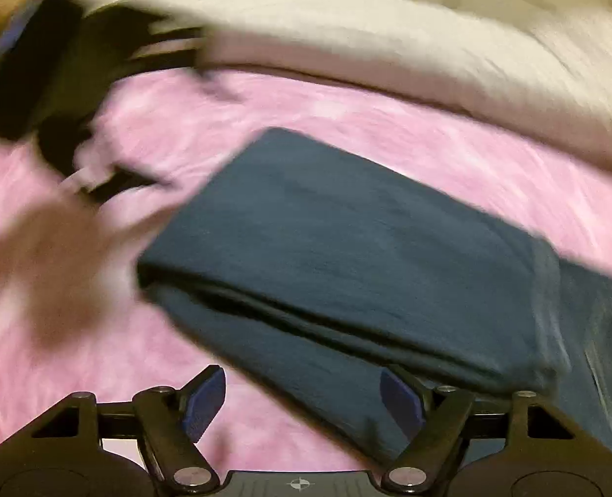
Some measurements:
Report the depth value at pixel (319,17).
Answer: Somewhere near 433 millimetres.
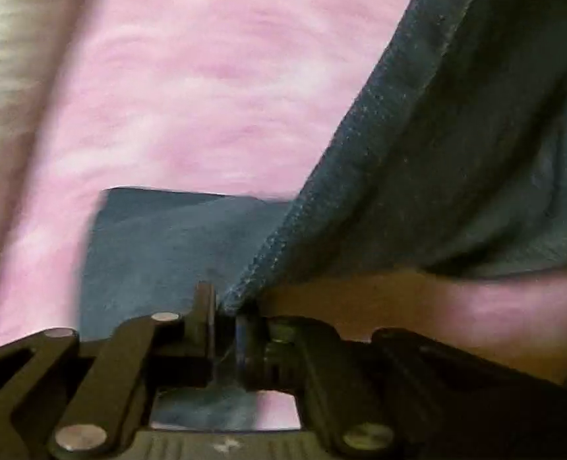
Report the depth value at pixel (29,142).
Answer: Somewhere near 423 millimetres.
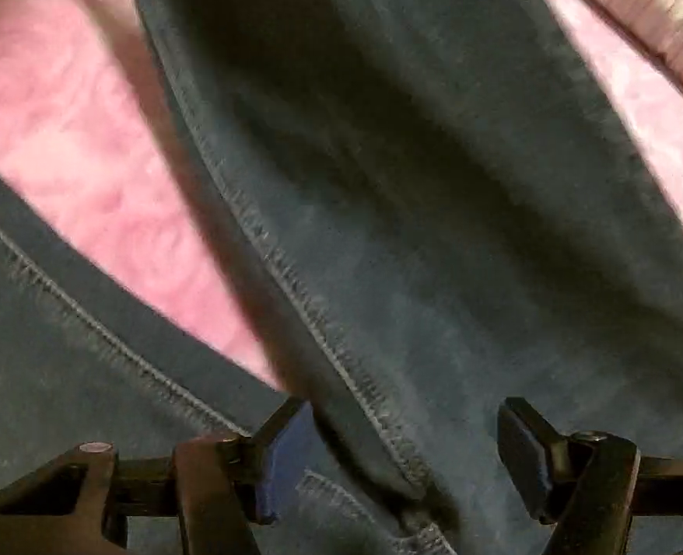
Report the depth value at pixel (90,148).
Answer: Somewhere near 289 millimetres.
